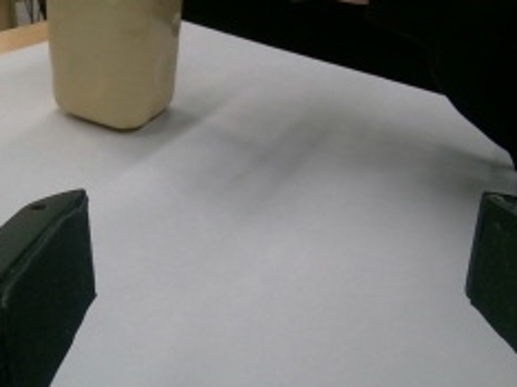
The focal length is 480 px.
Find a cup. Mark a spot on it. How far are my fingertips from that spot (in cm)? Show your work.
Where the fingertips would meet: at (274, 221), depth ≈ 11.2 cm
Cup: at (113, 7), depth ≈ 32.8 cm
Ahead = object depth - fingertip depth = 32.8 - 11.2 = 21.6 cm
Right of the fingertips ≈ -9.1 cm
Down from the fingertips ≈ -14.3 cm
Total distance = √(ahead² + right² + down²) = √(21.6² + (-9.1)² + (-14.3)²) = 27.5 cm
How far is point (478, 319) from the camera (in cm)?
27.7
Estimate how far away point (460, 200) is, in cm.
38.1
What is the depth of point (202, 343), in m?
0.24
